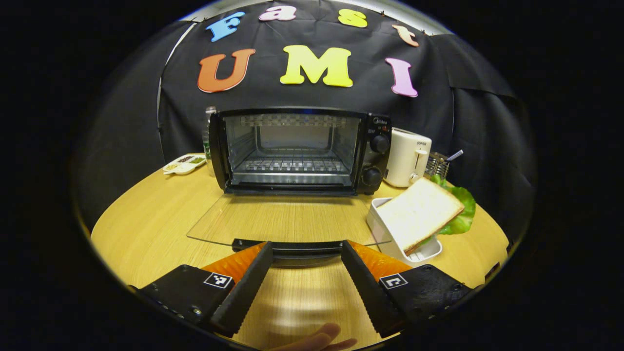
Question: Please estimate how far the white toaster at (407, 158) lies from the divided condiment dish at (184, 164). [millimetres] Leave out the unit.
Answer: 667

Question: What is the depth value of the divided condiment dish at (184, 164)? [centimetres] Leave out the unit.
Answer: 40.3

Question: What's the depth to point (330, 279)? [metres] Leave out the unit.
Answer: 0.155

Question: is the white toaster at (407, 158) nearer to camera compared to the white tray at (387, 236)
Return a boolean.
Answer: false

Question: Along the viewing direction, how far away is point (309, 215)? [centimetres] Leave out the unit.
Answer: 26.7

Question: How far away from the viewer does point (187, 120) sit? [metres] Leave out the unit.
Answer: 0.549

